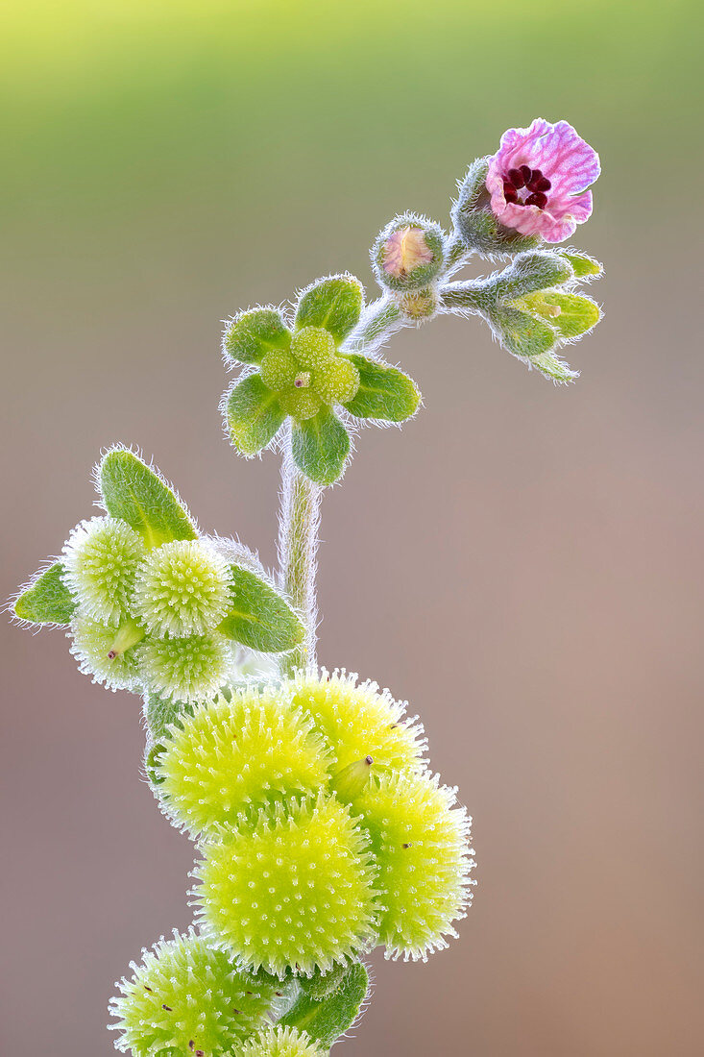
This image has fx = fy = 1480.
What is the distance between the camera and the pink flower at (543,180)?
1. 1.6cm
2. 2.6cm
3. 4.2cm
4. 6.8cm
4
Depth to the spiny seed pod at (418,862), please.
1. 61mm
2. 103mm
1
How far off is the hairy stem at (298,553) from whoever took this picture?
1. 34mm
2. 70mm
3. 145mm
2
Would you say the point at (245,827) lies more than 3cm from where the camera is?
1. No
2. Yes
2
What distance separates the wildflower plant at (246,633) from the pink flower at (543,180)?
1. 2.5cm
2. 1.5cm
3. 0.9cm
1
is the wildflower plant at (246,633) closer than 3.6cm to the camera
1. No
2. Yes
1
